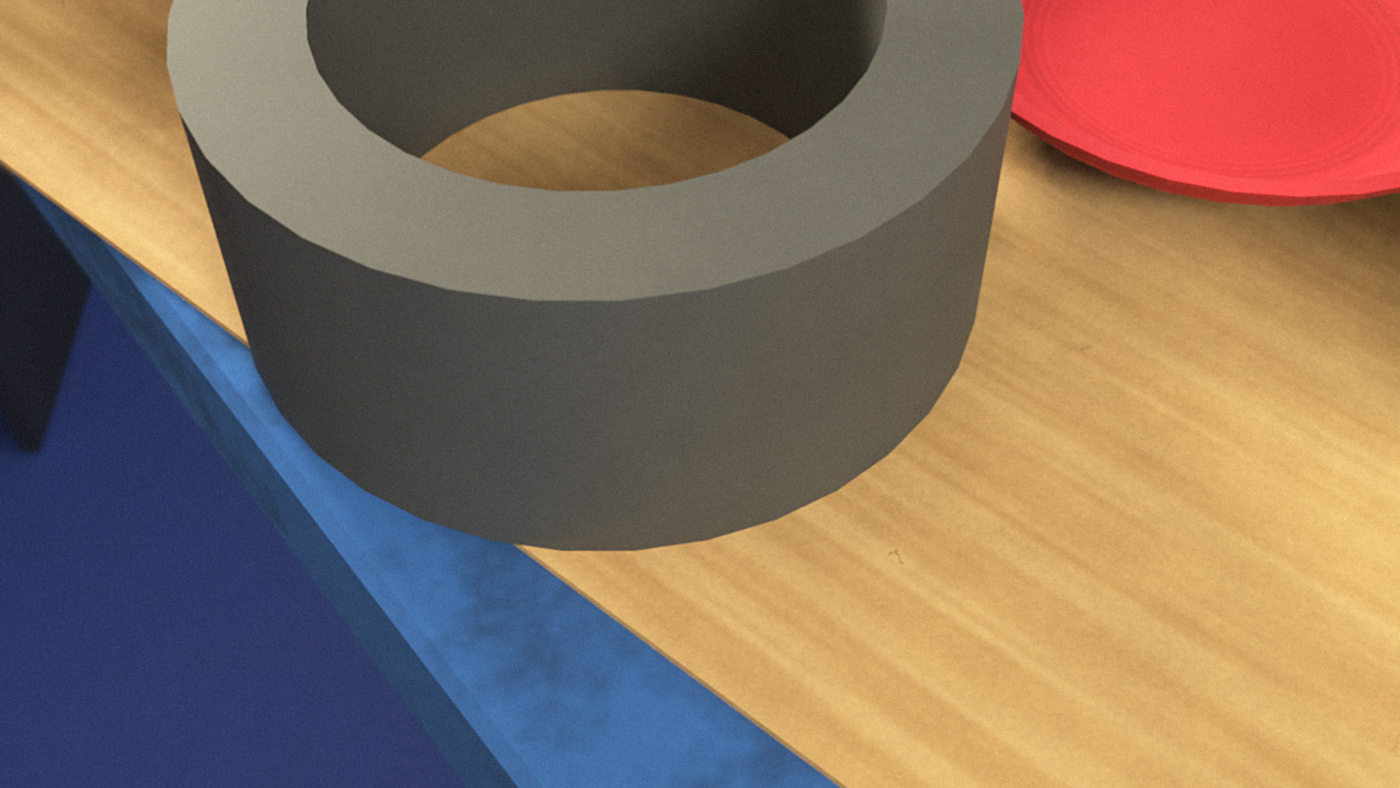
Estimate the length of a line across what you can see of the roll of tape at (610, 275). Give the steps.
True size ~ 10.0 cm
Edges: (228, 275), (982, 275)
Size in pixels = 982 - 228 = 754 px
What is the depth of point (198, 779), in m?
1.17
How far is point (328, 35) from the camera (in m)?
0.24
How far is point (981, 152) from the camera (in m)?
0.21
